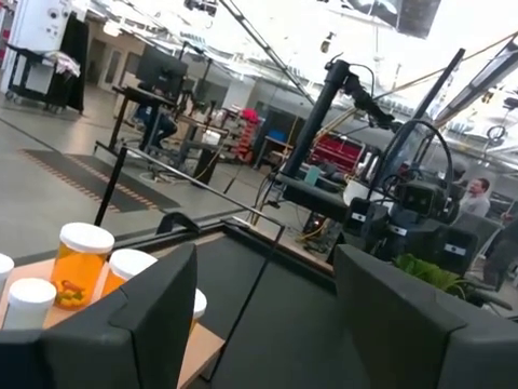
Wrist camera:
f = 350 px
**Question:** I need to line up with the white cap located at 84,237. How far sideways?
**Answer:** Left: 14.7cm.

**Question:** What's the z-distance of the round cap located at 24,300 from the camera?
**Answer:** 23.6cm.

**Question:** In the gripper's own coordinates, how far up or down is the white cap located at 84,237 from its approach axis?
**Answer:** Down: 8.6cm.

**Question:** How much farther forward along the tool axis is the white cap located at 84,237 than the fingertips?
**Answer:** 18.7cm.

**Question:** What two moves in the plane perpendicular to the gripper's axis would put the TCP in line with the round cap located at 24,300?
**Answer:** Left: 15.4cm; down: 9.1cm.

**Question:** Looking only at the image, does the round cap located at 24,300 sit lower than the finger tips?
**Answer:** Yes.

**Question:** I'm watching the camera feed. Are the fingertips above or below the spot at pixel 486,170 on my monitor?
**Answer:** Below.

